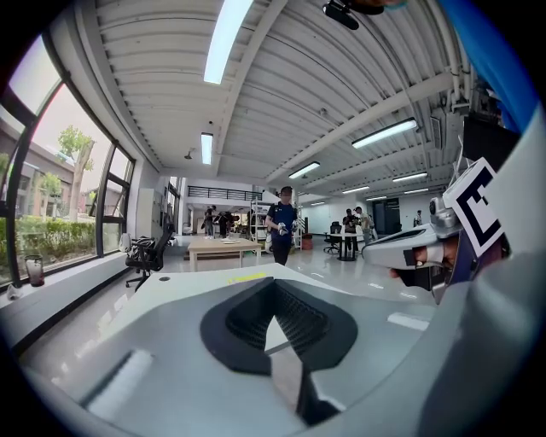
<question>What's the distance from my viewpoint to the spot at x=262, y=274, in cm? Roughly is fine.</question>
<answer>It's roughly 70 cm from the lens.</answer>
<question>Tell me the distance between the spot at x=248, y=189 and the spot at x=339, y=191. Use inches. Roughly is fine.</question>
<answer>Estimated: 153 in.</answer>
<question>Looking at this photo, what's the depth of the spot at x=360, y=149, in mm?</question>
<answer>Looks like 2560 mm.</answer>
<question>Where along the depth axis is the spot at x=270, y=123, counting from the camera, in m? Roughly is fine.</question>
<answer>2.02 m.</answer>
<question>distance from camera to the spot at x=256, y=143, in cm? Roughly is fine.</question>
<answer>Around 266 cm.</answer>
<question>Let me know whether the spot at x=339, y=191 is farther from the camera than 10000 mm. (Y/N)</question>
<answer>N</answer>
